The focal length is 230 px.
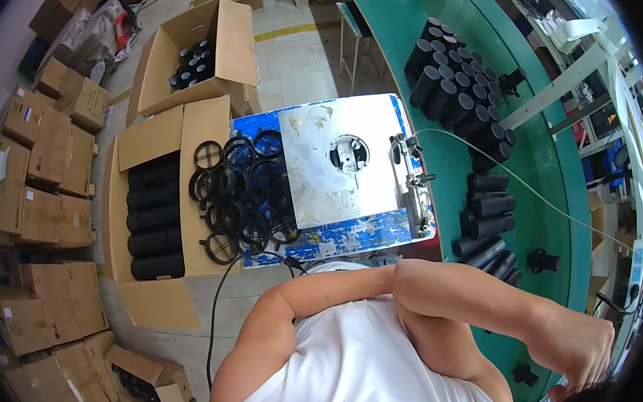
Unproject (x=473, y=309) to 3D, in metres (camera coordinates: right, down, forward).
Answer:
(0.148, 0.105, 0.172)

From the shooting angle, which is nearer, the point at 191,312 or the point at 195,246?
the point at 195,246

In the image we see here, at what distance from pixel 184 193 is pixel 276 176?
0.309m

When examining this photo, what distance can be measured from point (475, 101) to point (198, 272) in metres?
0.981

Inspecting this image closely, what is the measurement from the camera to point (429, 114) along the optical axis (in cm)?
68.1

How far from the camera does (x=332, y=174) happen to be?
539 mm

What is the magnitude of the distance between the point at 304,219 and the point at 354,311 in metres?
0.248

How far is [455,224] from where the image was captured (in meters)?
0.653

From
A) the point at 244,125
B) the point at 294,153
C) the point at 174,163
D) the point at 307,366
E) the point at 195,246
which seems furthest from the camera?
the point at 174,163

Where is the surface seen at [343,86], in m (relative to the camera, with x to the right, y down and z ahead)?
(0.162, -0.795, 1.479)

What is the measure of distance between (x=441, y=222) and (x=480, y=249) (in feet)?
0.543

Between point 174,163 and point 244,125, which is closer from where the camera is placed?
point 244,125

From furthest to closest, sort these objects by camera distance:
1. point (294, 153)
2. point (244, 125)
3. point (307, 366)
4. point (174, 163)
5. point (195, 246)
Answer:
point (174, 163) → point (244, 125) → point (195, 246) → point (294, 153) → point (307, 366)

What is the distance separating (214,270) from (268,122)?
50.1cm

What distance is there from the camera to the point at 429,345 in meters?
0.226

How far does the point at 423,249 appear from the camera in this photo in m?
1.247

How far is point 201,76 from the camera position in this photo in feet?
3.136

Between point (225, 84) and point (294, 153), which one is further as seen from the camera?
point (225, 84)

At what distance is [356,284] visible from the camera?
15.00 inches

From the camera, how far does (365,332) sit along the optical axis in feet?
0.945

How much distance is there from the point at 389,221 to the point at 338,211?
9.03 inches

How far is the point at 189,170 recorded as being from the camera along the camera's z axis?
666mm

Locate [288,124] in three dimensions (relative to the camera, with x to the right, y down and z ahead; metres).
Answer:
(-0.080, -0.193, 0.560)
